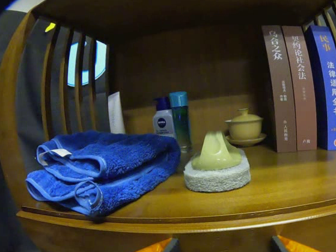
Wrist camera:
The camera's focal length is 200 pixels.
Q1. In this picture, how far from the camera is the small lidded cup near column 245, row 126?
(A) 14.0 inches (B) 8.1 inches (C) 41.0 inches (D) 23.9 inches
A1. A

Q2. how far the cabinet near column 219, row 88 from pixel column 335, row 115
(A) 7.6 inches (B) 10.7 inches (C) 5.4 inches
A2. B

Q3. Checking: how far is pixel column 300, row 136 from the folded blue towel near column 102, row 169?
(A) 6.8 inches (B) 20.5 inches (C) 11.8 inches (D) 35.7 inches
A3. C

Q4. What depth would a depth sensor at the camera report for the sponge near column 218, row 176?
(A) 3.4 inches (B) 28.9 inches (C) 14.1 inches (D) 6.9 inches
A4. D

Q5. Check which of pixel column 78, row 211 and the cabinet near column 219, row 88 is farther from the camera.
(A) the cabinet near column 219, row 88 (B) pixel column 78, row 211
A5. A

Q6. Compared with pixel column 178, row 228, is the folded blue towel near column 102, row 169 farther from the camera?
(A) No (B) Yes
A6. B

